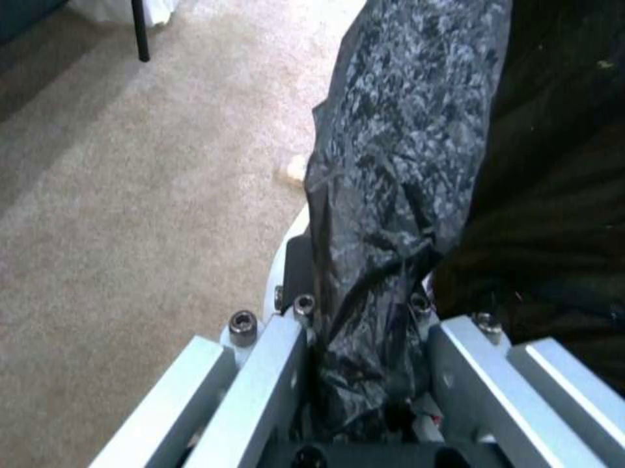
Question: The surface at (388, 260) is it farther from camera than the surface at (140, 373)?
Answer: nope

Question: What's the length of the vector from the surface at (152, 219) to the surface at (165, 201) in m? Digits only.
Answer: 0.038

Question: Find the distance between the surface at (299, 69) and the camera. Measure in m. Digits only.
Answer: 0.938

